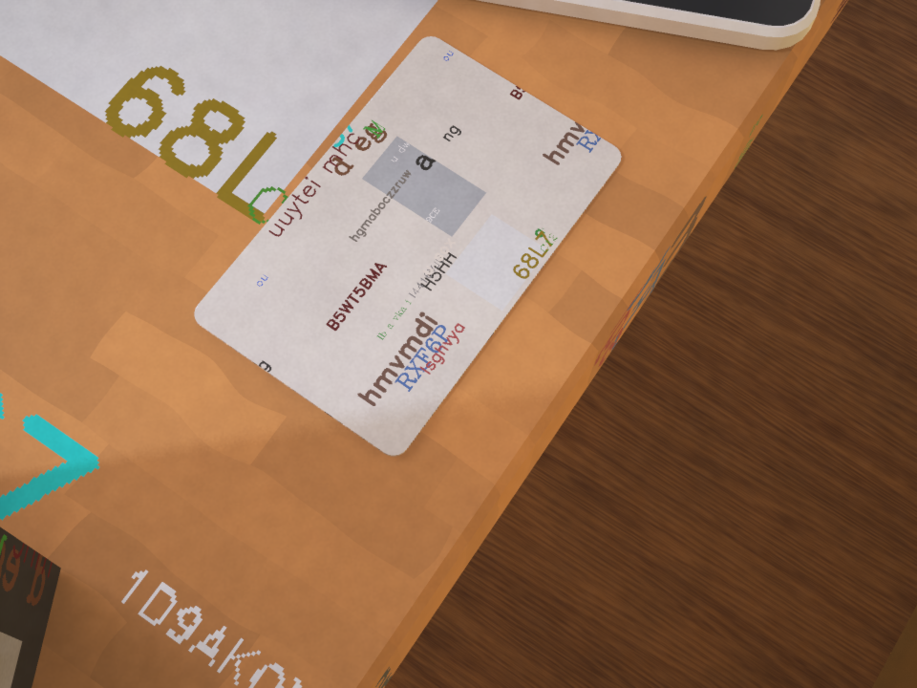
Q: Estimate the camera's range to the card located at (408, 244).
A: It's about 0.274 m away.
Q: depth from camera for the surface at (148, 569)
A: Close to 0.249 m.
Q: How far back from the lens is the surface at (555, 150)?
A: Its depth is about 0.282 m.
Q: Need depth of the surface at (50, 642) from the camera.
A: Approximately 0.244 m.
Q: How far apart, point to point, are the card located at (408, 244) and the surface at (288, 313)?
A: The distance is about 0.030 m.
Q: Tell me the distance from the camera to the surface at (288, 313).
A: Looks like 0.267 m.
